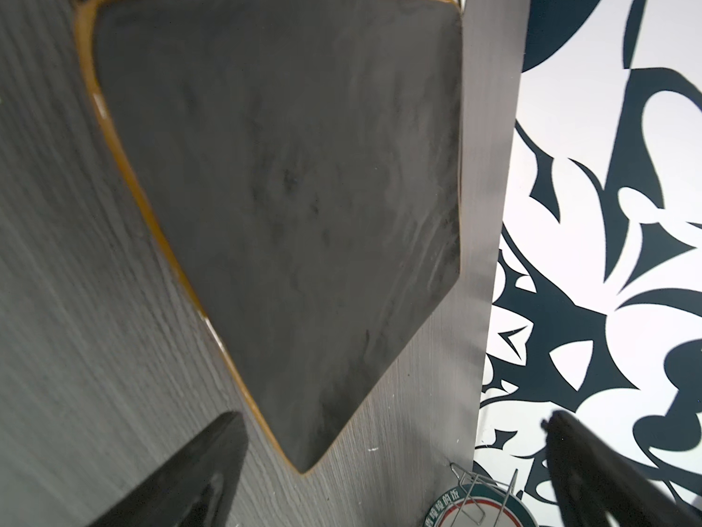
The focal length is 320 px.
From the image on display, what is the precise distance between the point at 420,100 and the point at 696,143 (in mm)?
379

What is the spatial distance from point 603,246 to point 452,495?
504mm

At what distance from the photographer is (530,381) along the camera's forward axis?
61.7cm

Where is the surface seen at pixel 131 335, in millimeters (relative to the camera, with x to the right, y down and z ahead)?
(-92, 28, 150)

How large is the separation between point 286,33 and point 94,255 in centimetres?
10.8

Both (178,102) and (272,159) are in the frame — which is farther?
(272,159)

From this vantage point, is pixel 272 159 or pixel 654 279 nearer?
pixel 272 159

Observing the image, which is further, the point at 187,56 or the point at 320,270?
the point at 320,270

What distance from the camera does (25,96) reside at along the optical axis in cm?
10.9

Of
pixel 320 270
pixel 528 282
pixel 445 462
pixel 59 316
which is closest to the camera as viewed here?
pixel 59 316

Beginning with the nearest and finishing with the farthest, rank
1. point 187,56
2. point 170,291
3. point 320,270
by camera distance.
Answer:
point 187,56 < point 170,291 < point 320,270

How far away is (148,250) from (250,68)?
82mm

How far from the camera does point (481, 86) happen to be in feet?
1.025

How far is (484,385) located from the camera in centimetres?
71.0

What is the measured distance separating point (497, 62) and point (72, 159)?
1.220 ft

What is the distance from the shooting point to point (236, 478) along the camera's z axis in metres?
0.100

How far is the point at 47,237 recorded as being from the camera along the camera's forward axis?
123 mm

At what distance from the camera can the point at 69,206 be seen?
124 millimetres

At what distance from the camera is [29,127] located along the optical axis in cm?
11.2

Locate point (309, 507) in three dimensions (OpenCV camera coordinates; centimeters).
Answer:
(-3.3, 19.7, 28.8)

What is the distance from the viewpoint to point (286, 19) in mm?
122

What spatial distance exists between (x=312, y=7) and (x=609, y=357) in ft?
2.069

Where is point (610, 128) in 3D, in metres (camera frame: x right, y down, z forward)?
(0.337, -0.164, 0.361)
